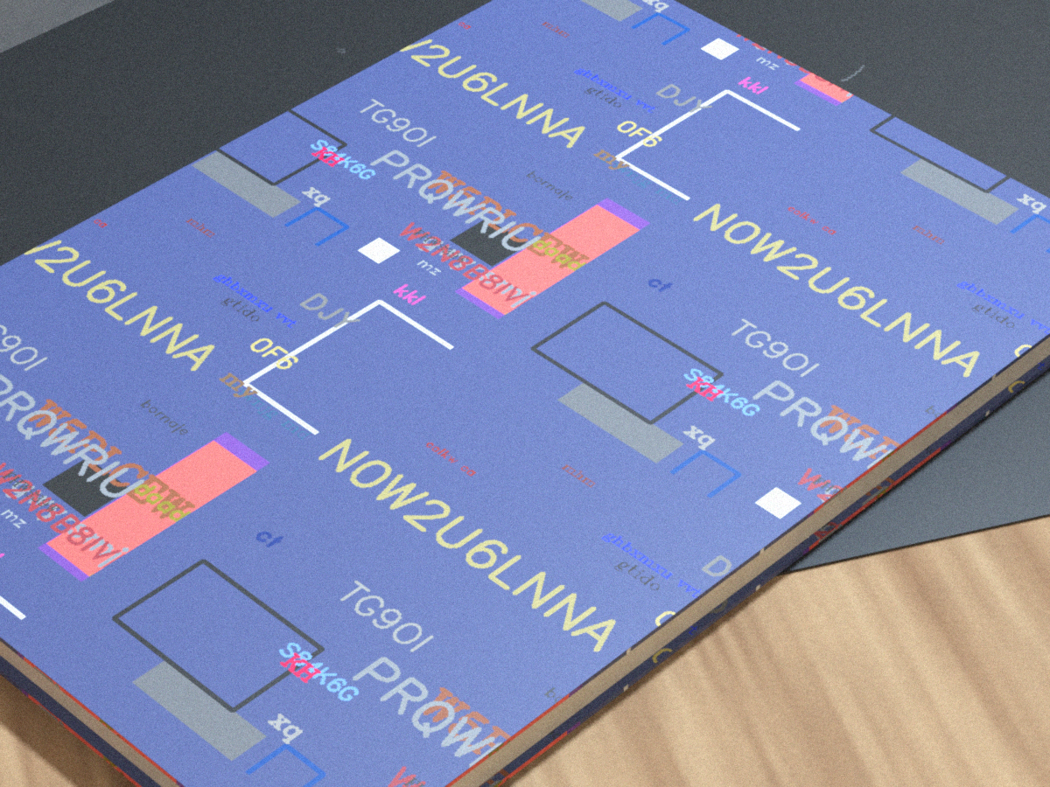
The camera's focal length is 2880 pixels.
Input: How far off is the spot at pixel (738, 394) from whoever took this picture?
Options: 201 centimetres | 413 centimetres | 48 centimetres | 98 centimetres
Output: 48 centimetres
Input: How far off is the spot at pixel (731, 289) from whoever took this picture?
Options: 23 centimetres | 223 centimetres | 105 centimetres | 50 centimetres
Output: 50 centimetres
Input: How far off is the spot at pixel (717, 487) from whoever took this picture?
Options: 69 centimetres | 46 centimetres
Output: 46 centimetres
Input: How far off is the spot at pixel (613, 96) from whoever took this picture?
Options: 54 centimetres | 247 centimetres | 25 centimetres | 116 centimetres
Output: 54 centimetres
Input: How far off is the spot at pixel (1041, 455) from whoever took this picture?
Options: 134 centimetres | 48 centimetres | 224 centimetres | 80 centimetres
Output: 48 centimetres
Input: How far off is the spot at pixel (375, 621) from whoever took this picture?
Options: 10 centimetres | 21 centimetres | 43 centimetres
Output: 43 centimetres
Input: Camera distance of the spot at pixel (264, 757)?
Options: 41 centimetres | 81 centimetres | 21 centimetres
Output: 41 centimetres
